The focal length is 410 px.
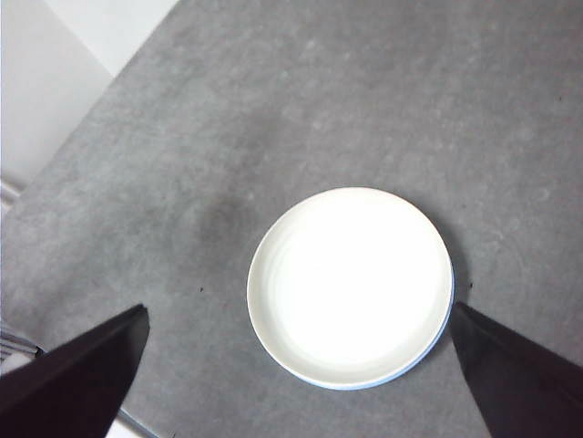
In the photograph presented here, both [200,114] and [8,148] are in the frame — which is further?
[8,148]

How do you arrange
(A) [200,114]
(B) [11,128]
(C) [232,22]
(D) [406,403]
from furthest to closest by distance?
(B) [11,128] > (C) [232,22] > (A) [200,114] > (D) [406,403]

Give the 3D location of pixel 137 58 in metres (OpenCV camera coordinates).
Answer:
(-0.331, -0.325, 0.845)

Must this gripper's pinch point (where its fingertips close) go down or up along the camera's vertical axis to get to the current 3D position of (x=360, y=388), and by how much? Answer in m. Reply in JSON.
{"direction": "down", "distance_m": 0.118}

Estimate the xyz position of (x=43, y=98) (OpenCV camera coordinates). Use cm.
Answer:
(-80.4, -37.6, 129.8)

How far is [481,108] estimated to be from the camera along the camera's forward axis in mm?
477

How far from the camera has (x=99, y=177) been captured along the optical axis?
68.6 centimetres

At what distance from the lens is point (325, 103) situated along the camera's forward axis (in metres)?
0.58

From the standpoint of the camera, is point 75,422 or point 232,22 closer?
point 75,422

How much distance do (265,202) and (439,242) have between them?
0.23 m

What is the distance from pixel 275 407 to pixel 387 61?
45.9 centimetres

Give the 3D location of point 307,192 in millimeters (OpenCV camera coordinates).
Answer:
(11, -31, 510)

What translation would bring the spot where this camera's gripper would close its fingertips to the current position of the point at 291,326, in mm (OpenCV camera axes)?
(-9, 81, 296)

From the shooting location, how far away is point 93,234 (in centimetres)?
61.9

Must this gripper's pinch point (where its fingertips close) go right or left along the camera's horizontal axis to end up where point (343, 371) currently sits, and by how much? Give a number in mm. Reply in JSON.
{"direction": "right", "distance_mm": 41}

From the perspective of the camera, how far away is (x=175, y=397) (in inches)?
17.29

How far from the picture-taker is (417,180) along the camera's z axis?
462mm

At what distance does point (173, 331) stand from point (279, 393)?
0.507 ft

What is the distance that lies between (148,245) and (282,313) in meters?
0.24

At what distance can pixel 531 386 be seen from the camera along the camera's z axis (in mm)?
85

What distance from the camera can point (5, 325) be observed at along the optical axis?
590mm

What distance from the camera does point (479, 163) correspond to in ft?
1.45

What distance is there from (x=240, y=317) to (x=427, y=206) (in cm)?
23.9

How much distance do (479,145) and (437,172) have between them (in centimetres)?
5.3

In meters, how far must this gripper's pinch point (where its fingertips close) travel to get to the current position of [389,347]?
0.28

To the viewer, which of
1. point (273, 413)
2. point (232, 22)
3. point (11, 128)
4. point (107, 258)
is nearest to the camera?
point (273, 413)

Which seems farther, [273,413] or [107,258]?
[107,258]
